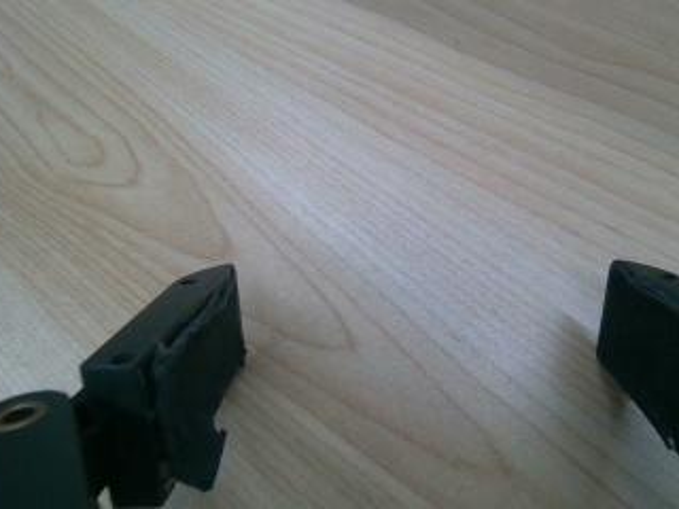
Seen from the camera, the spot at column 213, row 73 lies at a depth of 152 millimeters.
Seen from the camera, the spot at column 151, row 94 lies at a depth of 149 millimeters.
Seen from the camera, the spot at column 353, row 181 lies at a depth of 127 millimeters.
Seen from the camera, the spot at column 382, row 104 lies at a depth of 139 millimeters.
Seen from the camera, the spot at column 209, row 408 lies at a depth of 76 millimeters.
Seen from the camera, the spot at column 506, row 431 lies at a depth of 94 millimeters.
